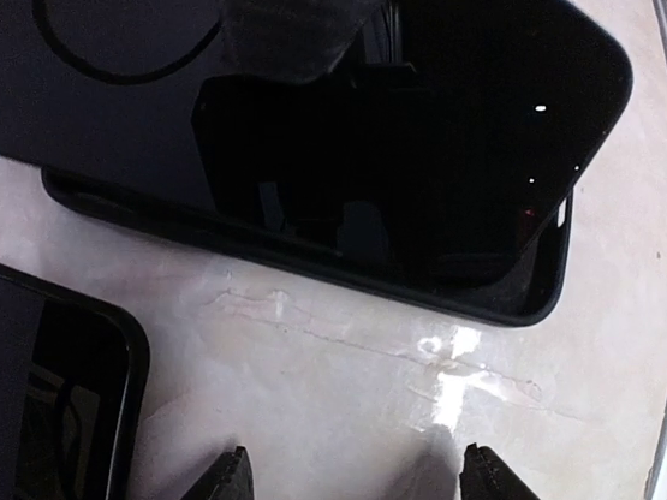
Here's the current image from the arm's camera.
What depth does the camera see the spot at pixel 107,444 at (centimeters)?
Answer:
Approximately 8.7 cm
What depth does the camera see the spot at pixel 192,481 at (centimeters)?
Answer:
Approximately 9.5 cm
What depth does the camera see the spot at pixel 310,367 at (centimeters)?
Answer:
Approximately 10.4 cm
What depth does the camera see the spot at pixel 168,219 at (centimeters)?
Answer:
Approximately 10.7 cm
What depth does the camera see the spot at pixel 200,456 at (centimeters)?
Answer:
Approximately 9.7 cm
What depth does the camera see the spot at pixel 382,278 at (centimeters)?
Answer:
Approximately 10.5 cm
